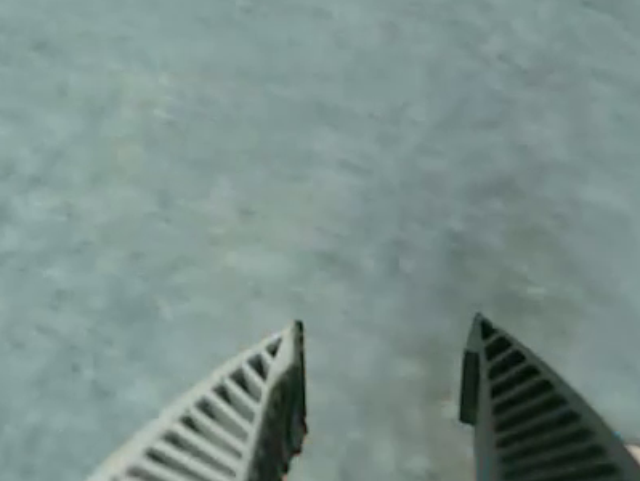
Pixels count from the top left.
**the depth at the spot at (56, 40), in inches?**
It's 12.7 inches away.

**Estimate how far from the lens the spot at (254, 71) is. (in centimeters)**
I'd say 33.4 centimeters.

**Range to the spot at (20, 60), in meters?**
It's 0.319 meters away.

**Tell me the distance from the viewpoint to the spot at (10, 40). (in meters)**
About 0.320 meters from the camera.

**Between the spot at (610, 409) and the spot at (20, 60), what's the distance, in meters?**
It comes to 0.293 meters.

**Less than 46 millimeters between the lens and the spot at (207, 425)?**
no

